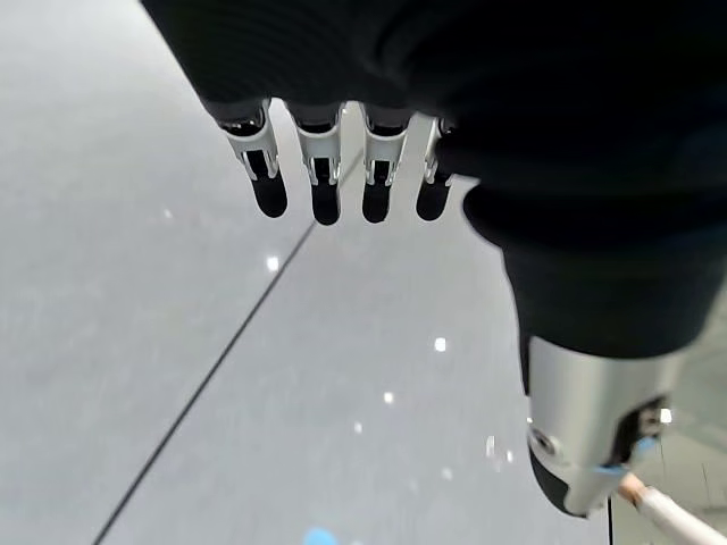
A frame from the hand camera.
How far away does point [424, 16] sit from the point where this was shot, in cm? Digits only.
5.5
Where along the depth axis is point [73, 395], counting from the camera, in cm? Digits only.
46.3
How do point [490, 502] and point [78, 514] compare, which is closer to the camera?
point [78, 514]
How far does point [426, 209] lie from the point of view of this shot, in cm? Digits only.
16.8
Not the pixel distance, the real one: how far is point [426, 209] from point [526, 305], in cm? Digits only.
8.6
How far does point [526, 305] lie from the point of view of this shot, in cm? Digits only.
9.5
